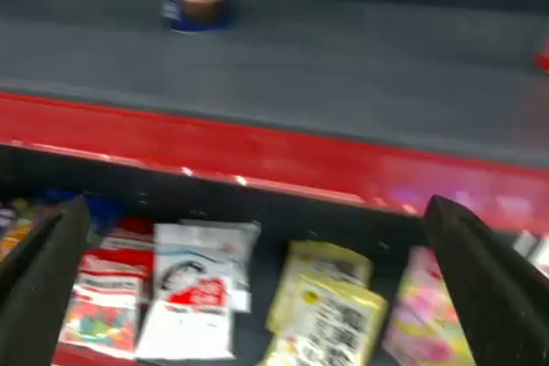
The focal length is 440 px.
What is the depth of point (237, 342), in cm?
65.1
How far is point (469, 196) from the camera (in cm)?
28.0
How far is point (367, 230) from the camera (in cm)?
74.7
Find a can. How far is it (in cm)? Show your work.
Position in the image: (197, 5)
Endpoints: (162, 9), (231, 9)
Apparent size = 231 - 162 = 69 px
Real size ~ 6.6 cm
Depth = focal length * real size / apparent size = 440 * 6.6 / 69 = 42.1 cm
